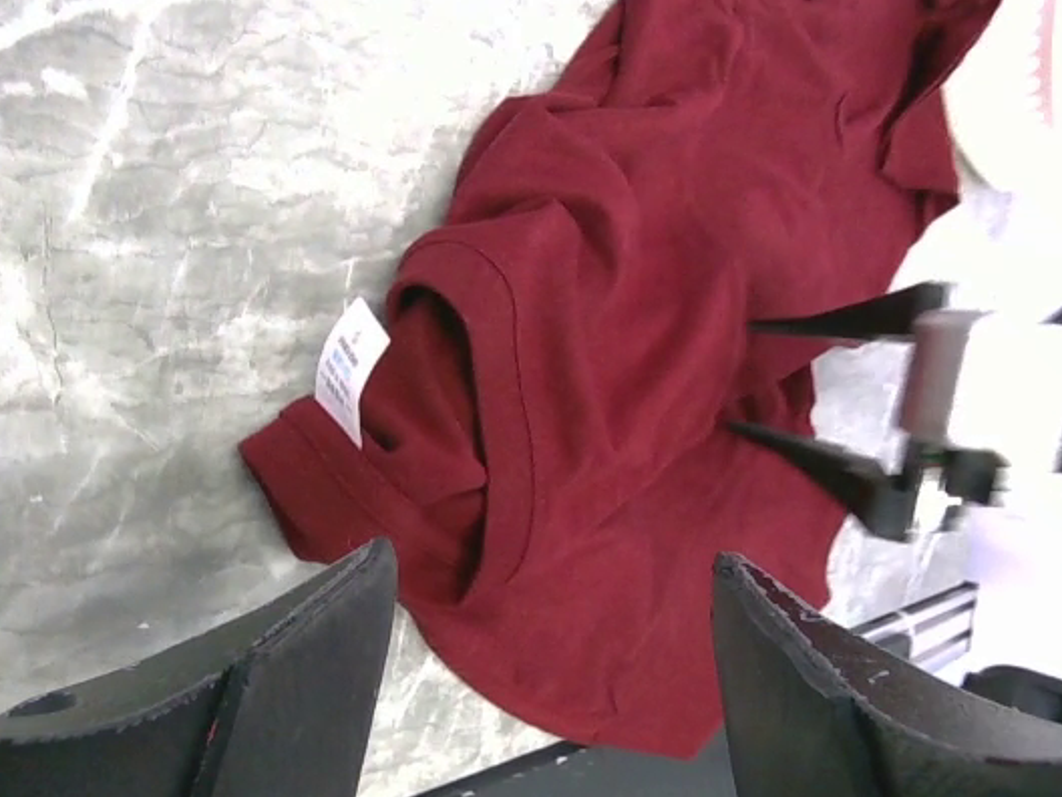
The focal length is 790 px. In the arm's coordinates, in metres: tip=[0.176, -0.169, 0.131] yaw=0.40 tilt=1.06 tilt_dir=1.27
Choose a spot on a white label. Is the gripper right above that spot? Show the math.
White label: at (355, 347)
Going straight down, the gripper lands at: (290, 499)
Error right in the image ~ 0.014 m
Error up in the image ~ 0.041 m
Image right, in the arm's axes = (cos(yaw), sin(yaw)) = (cos(0.40), sin(0.40)) = (0.921, 0.389)
Image up, in the arm's axes = (-sin(yaw), cos(yaw)) = (-0.389, 0.921)
Move = error right * image right + error up * image up = 0.014 * (0.921, 0.389) + 0.041 * (-0.389, 0.921) = (-0.003, 0.043) m
Goal = tip + move = (0.176, -0.169) + (-0.003, 0.043) = (0.173, -0.126) m
Distance to move = sqrt((-0.003)**2 + 0.043**2) = 0.043 m
Lined up (within 0.02 m)? 0.043 >= 0.02, so no
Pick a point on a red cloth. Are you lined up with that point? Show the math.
Red cloth: at (735, 155)
Going straight down, the gripper lands at: (290, 499)
Error right in the image ~ 0.229 m
Error up in the image ~ 0.131 m
Image right, in the arm's axes = (cos(yaw), sin(yaw)) = (cos(0.40), sin(0.40)) = (0.921, 0.389)
Image up, in the arm's axes = (-sin(yaw), cos(yaw)) = (-0.389, 0.921)
Move = error right * image right + error up * image up = 0.229 * (0.921, 0.389) + 0.131 * (-0.389, 0.921) = (0.160, 0.210) m
Goal = tip + move = (0.176, -0.169) + (0.160, 0.210) = (0.336, 0.041) m
Distance to move = sqrt(0.160**2 + 0.210**2) = 0.264 m
Lined up (within 0.02 m)? 0.264 >= 0.02, so no
